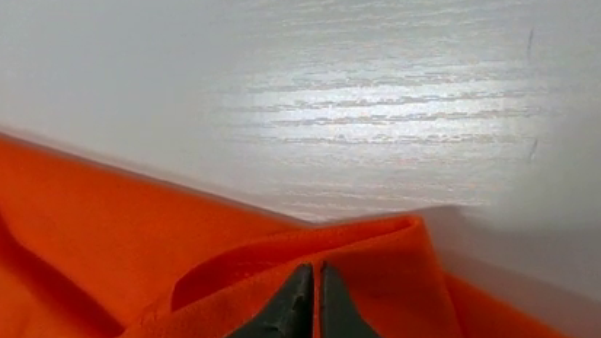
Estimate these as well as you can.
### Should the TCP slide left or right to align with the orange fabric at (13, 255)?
Left

